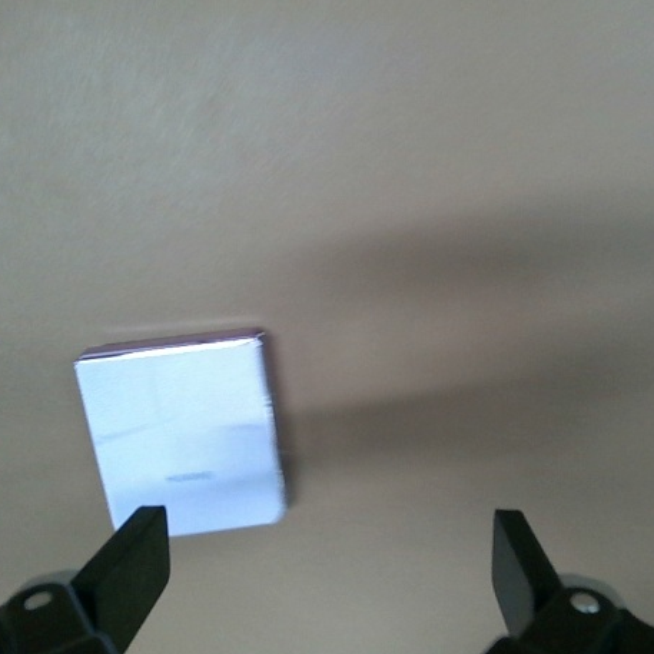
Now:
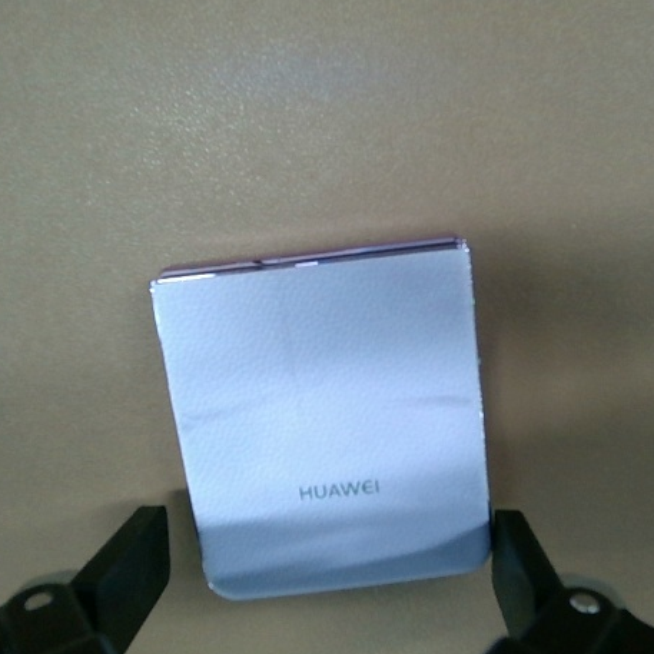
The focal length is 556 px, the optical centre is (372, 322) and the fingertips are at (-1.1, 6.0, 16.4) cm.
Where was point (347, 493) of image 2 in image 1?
[194, 478]
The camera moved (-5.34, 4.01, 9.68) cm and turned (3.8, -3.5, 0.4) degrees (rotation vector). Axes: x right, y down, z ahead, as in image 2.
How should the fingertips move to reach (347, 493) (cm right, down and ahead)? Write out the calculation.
Match in image 1: (194, 478)
Lens distortion: small
Without the rotation = (194, 478) rotated by (-3.8, 3.5, -0.4) degrees = (229, 517)
Shift in x = 229 - 347 = -118 px
Pixels from centre = 229 - 372 = -143 px
Depth = (focal length * move right - pixels from centre * move ahead) / shift = (556 * (-5.34) - (-143) * 9.68) / (-118) = (-2969.04 - (-1384.24)) / (-118) = -1584.8 / (-118) = 13.4 cm
Right of the camera = (x - centre x) * depth / focal length = (347 - 372) * 13.4 / 556 = -0.6 cm
Down from the camera = (y - centre y) * depth / focal length = (493 - 322) * 13.4 / 556 = 4.1 cm
From the fingertips = (right, down, depth) - fingertips = (-0.6, 4.1, 13.4) - (-1.1, 6.0, 16.4) = (0.5, -1.9, -3.0) cm
Would the fingertips close on that exact spot? no
